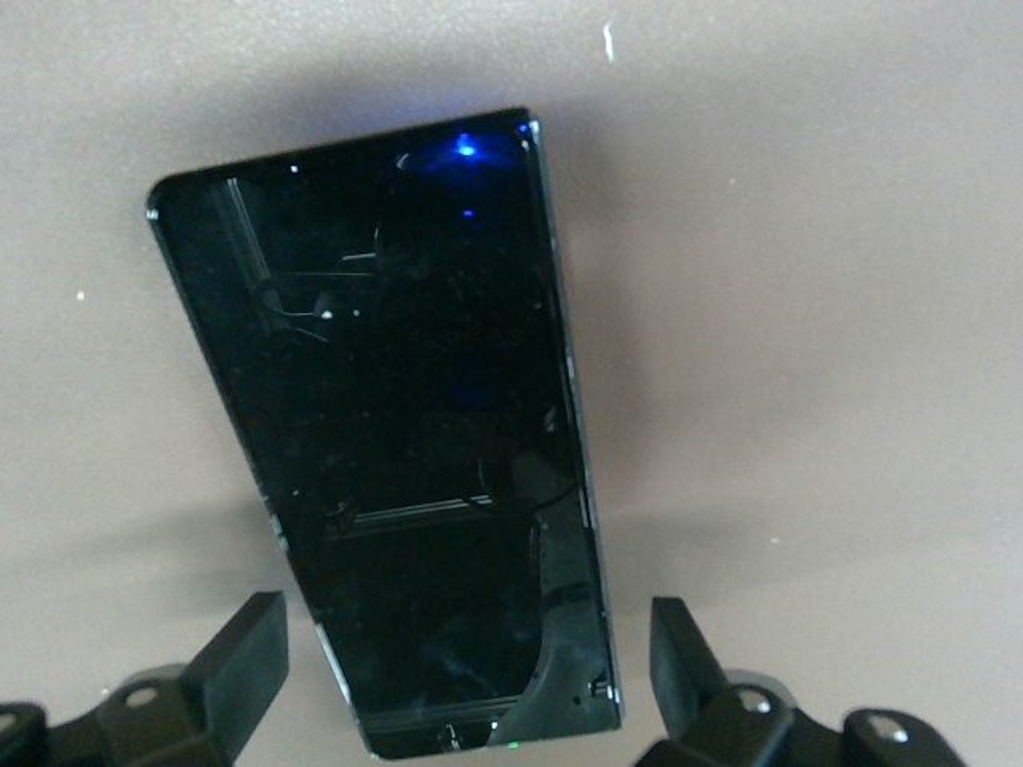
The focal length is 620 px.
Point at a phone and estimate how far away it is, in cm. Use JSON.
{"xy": [368, 280], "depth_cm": 11.2}
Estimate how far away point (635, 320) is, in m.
0.132
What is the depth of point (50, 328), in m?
0.124
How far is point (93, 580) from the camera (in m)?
0.153
